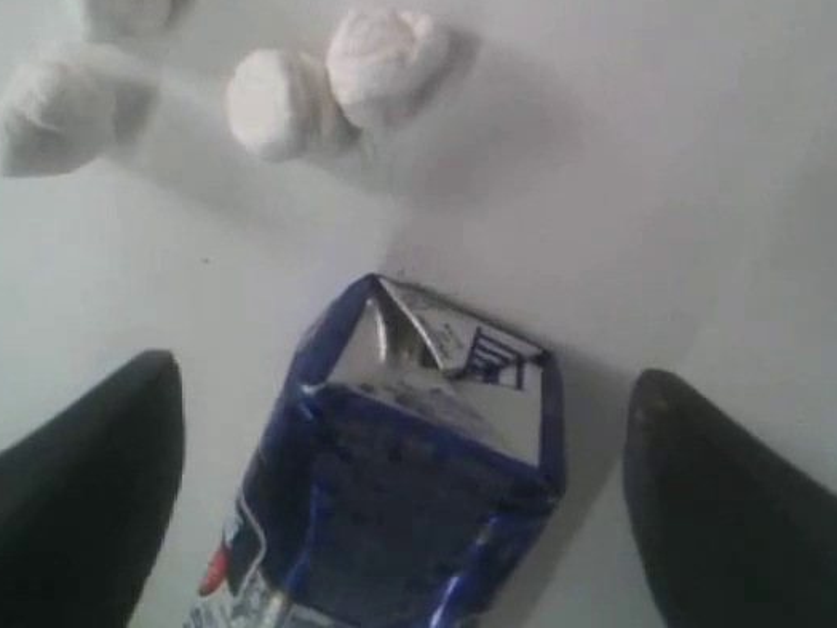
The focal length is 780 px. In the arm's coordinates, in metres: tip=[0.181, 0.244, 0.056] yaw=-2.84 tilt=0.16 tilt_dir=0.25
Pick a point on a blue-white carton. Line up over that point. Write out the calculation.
Blue-white carton: at (412, 486)
Spot straight below the gripper: (406, 420)
Offset right in the image ≈ 0.002 m
Offset up in the image ≈ -0.008 m
Image right, in the arm's axes = (cos(yaw), sin(yaw)) = (cos(-2.84), sin(-2.84)) = (-0.955, -0.297)
Image up, in the arm's axes = (-sin(yaw), cos(yaw)) = (0.297, -0.955)
Move = offset right · image right + offset up · image up = 0.002 · (-0.955, -0.297) + (-0.008) · (0.297, -0.955) = (-0.004, 0.007) m
Goal = tip + move = (0.181, 0.244) + (-0.004, 0.007) = (0.177, 0.251) m
Length of the move = √((-0.004)² + 0.007²) = 0.008 m
Lined up already (within 0.02 m)? 0.008 < 0.02, so yes
